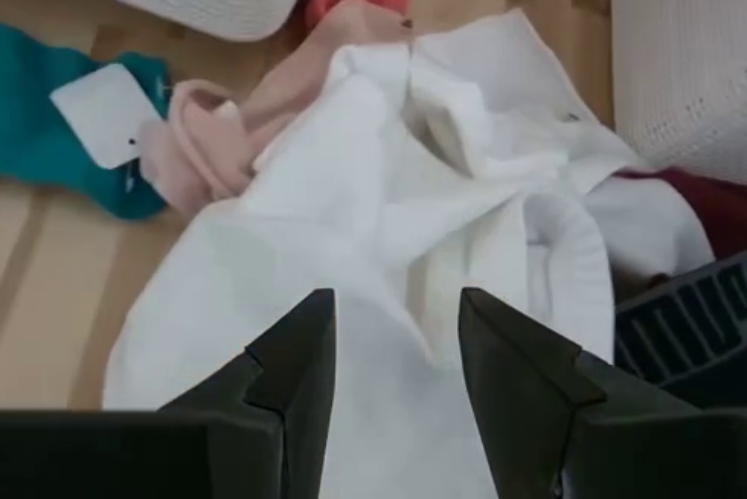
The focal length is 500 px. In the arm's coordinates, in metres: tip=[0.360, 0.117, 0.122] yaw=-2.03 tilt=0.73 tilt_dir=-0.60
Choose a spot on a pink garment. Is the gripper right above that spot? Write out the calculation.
Pink garment: pixel (203, 148)
Where the gripper would land: (353, 348)
Error right in the picture ≈ -0.059 m
Error up in the picture ≈ 0.078 m
Picture right, in the arm's axes = (cos(yaw), sin(yaw)) = (cos(-2.03), sin(-2.03)) = (-0.443, -0.896)
Picture up, in the arm's axes = (-sin(yaw), cos(yaw)) = (0.896, -0.443)
Move = error right × picture right + error up × picture up = -0.059 × (-0.443, -0.896) + 0.078 × (0.896, -0.443) = (0.096, 0.018) m
New position = tip + move = (0.360, 0.117) + (0.096, 0.018) = (0.456, 0.135) m
Length of the move = √(0.096² + 0.018²) = 0.098 m
Lined up (within 0.02 m)? 0.098 ≥ 0.02, so no
